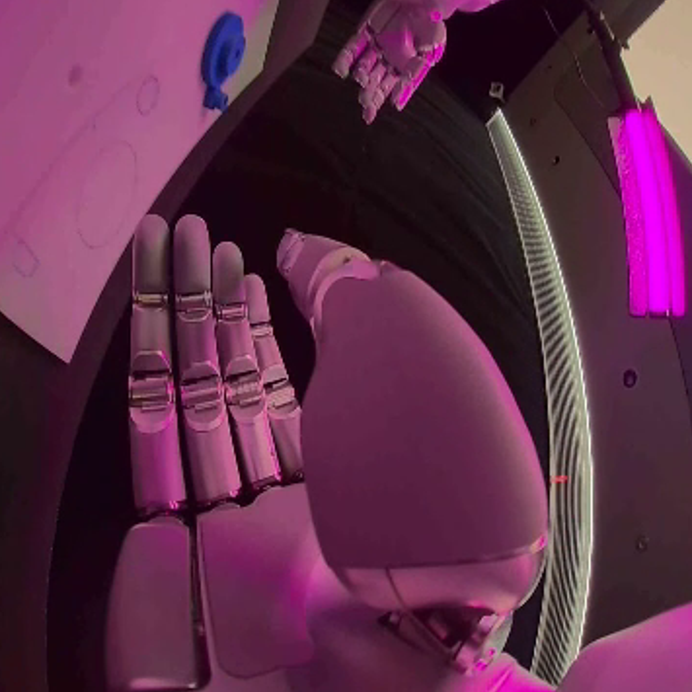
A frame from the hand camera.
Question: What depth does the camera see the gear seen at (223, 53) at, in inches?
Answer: 6.2

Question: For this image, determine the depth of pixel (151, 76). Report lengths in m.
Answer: 0.106

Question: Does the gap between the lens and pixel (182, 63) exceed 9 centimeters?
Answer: Yes

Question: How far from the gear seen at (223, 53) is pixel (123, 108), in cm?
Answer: 11.2

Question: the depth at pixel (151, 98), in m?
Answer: 0.117

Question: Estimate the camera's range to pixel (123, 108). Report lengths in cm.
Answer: 9.7

